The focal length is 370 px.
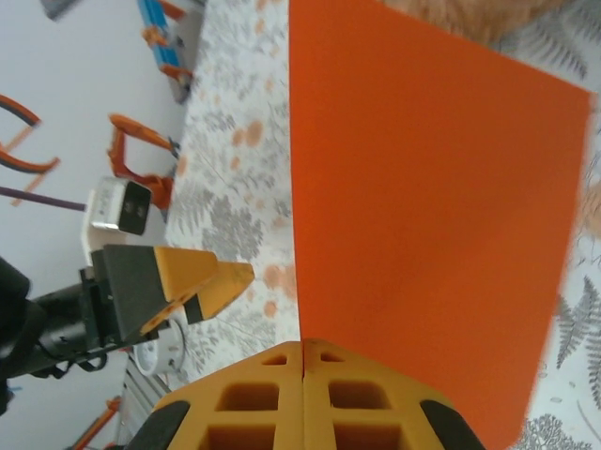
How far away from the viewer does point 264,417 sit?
0.060m

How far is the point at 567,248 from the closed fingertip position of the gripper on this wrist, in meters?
0.226

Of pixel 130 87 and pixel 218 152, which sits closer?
pixel 218 152

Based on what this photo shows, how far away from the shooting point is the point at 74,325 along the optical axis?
268 mm

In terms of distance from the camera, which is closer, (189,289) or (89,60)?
(189,289)

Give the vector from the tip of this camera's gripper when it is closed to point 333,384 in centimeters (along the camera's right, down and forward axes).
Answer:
(0.6, -0.3, -2.2)

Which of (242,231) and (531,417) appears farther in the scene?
(242,231)

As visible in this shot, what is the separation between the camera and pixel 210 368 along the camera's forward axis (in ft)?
1.741

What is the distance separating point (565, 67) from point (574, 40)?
0.018 metres

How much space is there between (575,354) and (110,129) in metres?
0.726

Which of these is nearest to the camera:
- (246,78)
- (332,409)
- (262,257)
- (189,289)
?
(332,409)

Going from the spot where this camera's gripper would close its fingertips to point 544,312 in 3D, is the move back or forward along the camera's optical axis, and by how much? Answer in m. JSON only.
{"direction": "forward", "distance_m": 0.140}

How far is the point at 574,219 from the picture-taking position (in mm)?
238

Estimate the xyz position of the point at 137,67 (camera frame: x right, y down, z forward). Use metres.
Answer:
(-0.306, -0.292, 0.685)

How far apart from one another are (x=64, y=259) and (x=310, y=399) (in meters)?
0.718

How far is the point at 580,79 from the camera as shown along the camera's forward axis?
246 millimetres

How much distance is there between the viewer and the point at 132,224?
11.84 inches

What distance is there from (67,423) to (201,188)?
1.712ft

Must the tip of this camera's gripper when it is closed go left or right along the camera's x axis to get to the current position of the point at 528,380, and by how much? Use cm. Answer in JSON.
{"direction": "right", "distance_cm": 14.6}

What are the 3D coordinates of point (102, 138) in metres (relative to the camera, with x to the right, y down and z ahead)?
(-0.358, -0.155, 0.662)

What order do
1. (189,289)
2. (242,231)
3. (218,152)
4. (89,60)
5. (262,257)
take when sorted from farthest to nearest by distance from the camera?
(89,60)
(218,152)
(242,231)
(262,257)
(189,289)

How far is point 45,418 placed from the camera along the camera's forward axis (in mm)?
665

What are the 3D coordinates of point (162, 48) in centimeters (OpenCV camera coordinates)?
(-26.9, -34.2, 71.3)

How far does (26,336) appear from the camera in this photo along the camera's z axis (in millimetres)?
264

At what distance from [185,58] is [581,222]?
73.7 centimetres

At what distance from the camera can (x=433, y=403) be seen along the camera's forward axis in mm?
63

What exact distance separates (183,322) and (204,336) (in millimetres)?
69
